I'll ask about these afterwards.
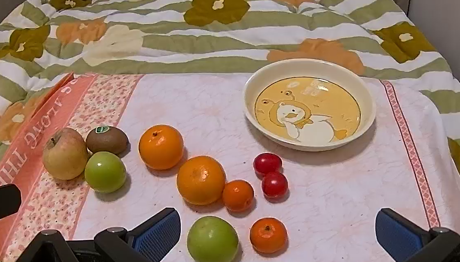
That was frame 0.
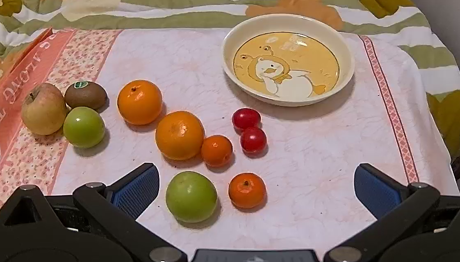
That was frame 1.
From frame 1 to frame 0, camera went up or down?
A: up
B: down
A
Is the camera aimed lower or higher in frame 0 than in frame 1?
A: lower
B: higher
B
